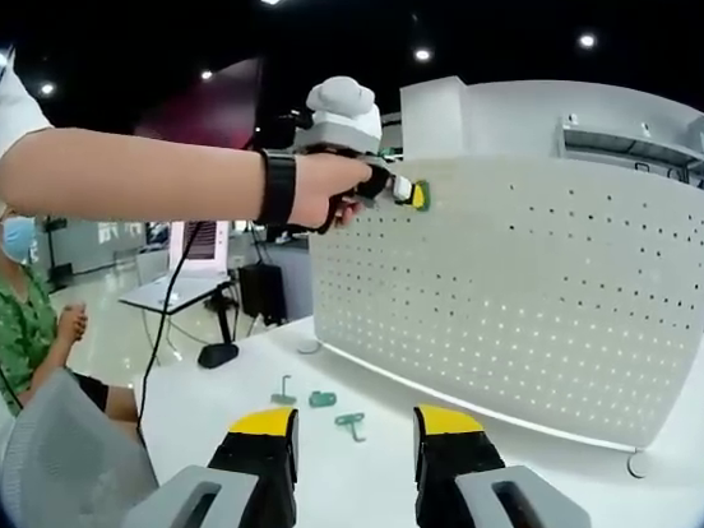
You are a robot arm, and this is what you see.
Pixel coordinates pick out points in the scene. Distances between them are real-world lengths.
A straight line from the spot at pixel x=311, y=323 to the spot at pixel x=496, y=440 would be 55.5 centimeters long.
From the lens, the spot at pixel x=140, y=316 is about 269.5 centimeters away.
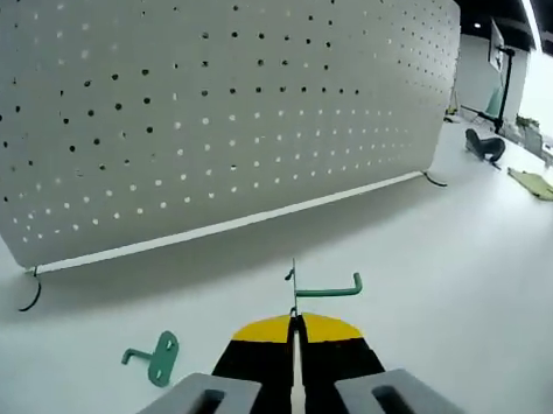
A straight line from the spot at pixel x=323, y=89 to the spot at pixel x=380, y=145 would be 14.4 centimeters long.
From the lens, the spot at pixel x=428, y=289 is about 21.0 centimeters away.
